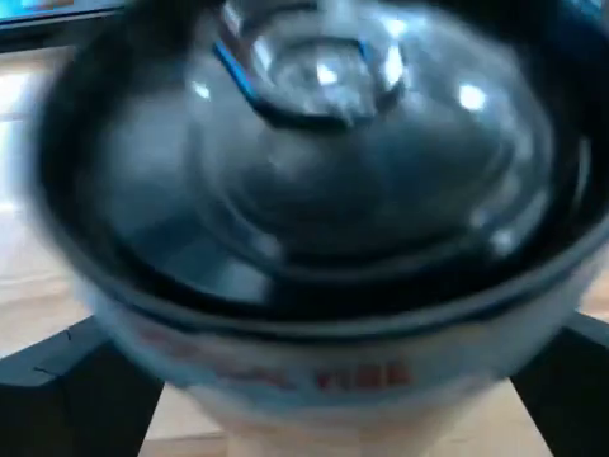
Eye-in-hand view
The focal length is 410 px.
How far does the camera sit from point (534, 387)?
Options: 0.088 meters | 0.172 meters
0.088 meters
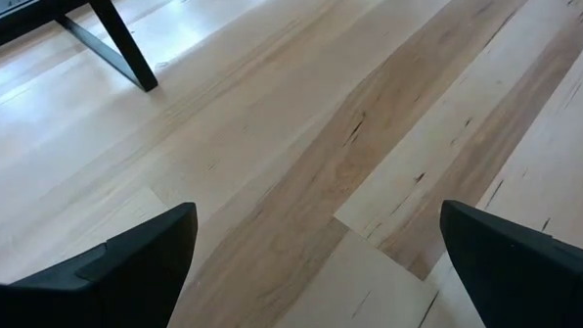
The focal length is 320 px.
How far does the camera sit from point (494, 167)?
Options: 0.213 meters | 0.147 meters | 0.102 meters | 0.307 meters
0.147 meters
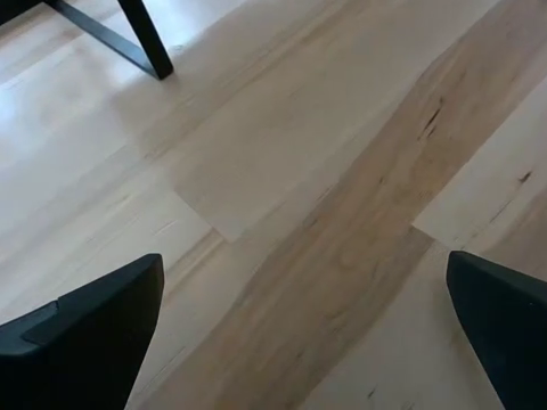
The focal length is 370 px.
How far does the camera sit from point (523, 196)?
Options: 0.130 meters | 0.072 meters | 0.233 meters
0.130 meters
